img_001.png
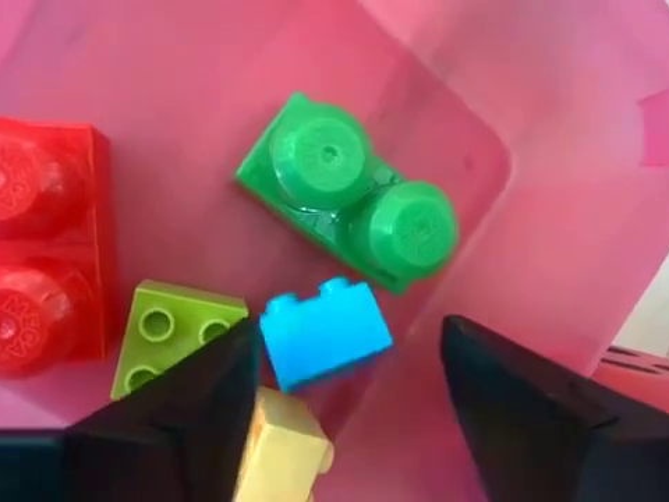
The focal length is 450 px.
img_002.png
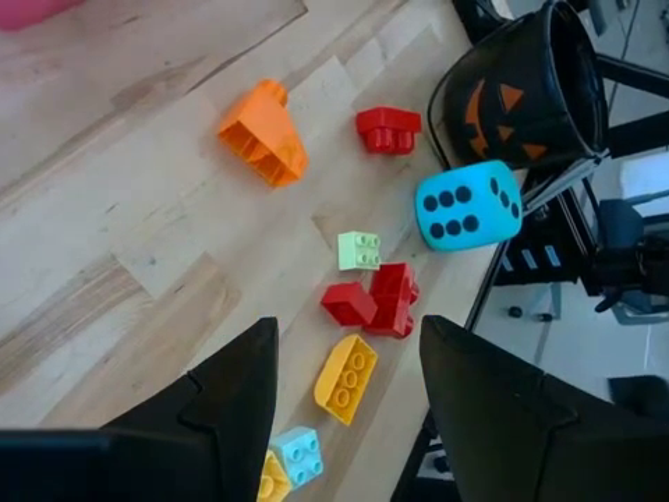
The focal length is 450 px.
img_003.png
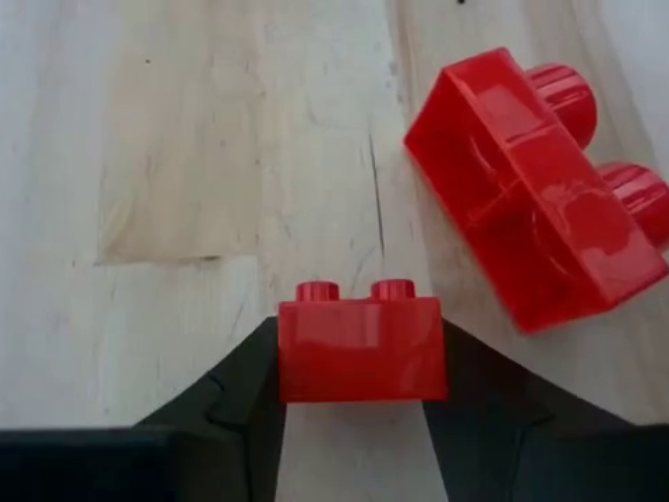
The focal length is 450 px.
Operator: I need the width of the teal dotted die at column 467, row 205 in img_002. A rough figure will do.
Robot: Around 108 millimeters.
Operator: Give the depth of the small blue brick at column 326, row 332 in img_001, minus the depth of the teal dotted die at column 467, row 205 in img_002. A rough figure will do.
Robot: -308 millimeters.
